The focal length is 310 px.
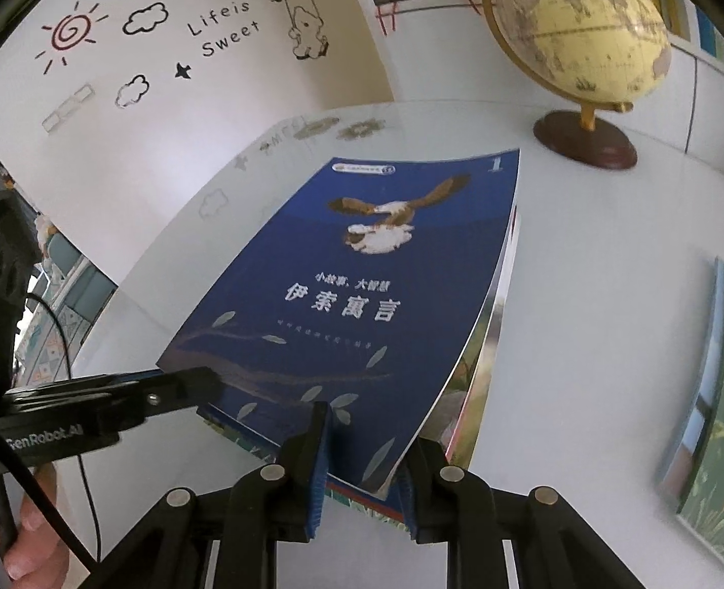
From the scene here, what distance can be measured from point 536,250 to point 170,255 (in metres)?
0.44

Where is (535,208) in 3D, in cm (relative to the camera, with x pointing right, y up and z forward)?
(14.8, 7.8, 23.3)

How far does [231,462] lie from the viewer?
174mm

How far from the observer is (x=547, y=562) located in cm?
3.6

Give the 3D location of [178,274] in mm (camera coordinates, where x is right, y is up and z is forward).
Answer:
(-231, 32, 345)

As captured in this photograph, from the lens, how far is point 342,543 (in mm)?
127

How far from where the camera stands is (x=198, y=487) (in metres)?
0.17

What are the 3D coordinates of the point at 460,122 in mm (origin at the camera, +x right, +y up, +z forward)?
(134, 240, 368)

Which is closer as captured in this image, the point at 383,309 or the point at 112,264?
the point at 383,309

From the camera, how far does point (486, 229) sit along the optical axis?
157 millimetres

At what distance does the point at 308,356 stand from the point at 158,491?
0.19m

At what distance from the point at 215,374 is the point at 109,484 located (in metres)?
0.22

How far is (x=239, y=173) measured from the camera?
47.9 cm

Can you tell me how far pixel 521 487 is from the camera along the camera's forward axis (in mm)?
120

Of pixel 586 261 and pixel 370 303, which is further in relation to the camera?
pixel 586 261

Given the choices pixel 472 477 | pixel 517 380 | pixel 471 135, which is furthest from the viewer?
pixel 471 135

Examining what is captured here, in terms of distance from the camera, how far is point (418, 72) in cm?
40.8

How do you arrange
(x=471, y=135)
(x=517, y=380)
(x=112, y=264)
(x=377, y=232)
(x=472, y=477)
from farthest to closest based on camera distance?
(x=112, y=264), (x=471, y=135), (x=377, y=232), (x=517, y=380), (x=472, y=477)

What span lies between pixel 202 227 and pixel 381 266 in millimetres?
344

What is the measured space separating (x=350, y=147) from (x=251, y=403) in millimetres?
367

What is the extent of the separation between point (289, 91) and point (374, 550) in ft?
6.48

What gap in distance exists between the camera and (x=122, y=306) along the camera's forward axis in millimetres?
366

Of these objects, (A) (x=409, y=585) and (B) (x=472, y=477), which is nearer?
(B) (x=472, y=477)
